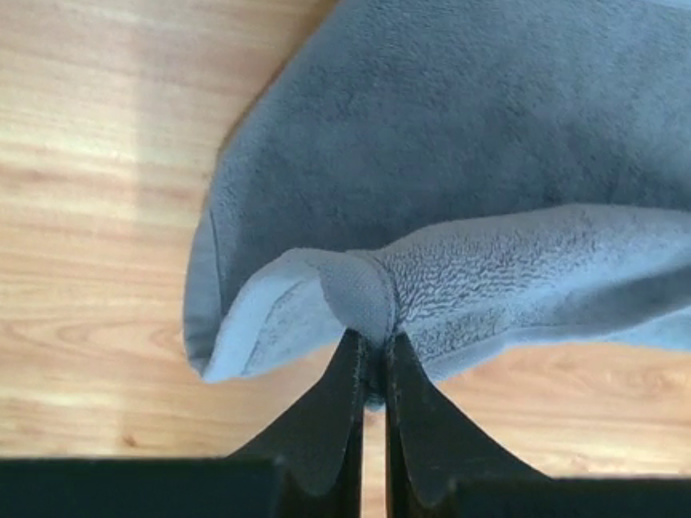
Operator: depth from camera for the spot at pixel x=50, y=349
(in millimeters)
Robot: 308 mm.
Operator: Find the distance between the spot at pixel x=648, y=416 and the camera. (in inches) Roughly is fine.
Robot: 16 in.
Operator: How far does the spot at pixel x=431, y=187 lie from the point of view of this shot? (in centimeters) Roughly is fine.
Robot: 28 cm.
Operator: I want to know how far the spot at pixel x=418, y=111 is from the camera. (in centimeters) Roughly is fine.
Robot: 26 cm.
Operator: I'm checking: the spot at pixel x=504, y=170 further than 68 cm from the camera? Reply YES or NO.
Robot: NO.
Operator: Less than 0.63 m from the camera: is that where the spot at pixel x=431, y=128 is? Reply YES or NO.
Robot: YES.
